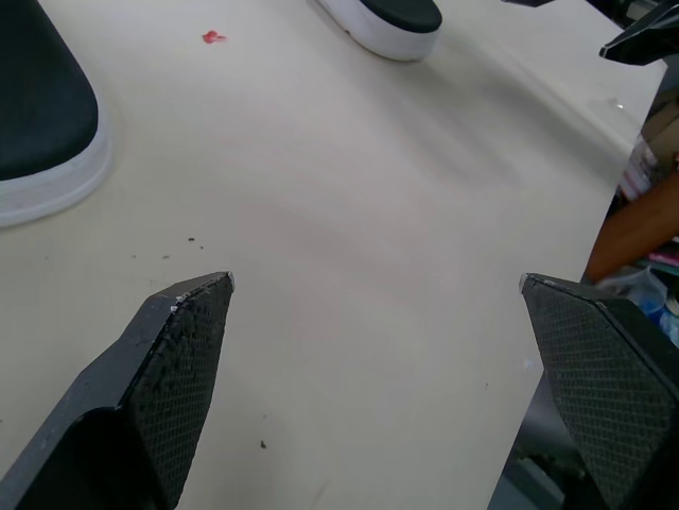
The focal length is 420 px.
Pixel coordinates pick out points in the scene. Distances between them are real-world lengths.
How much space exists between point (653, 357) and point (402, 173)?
19.3cm

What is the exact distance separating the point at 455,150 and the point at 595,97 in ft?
0.880

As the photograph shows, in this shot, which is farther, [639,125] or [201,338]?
[639,125]

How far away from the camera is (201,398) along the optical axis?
8.0 centimetres

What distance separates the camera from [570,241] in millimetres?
280

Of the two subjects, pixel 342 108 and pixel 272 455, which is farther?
pixel 342 108

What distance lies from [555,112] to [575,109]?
3.9cm

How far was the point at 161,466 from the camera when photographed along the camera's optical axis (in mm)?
64

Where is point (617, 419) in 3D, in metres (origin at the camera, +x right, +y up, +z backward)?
(0.045, -0.027, -0.067)

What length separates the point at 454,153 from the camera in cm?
27.6

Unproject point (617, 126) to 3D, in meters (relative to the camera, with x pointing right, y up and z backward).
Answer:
(0.283, 0.130, -0.420)

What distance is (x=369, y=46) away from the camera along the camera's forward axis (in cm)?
29.6

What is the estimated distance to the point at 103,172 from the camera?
0.522 ft

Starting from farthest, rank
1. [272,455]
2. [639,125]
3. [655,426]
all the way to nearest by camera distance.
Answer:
1. [639,125]
2. [272,455]
3. [655,426]

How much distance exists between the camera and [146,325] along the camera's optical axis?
6.8 centimetres

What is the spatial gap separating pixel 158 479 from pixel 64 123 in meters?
0.134

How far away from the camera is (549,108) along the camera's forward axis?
37.4cm

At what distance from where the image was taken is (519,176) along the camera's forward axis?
0.294 meters

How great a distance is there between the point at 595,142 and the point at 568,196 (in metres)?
0.111

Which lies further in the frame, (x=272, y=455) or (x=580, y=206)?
(x=580, y=206)

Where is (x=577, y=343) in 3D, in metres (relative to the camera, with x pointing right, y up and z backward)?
(0.045, -0.017, -0.079)

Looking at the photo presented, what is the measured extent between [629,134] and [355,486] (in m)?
0.450

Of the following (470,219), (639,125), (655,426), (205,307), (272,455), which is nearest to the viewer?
(655,426)
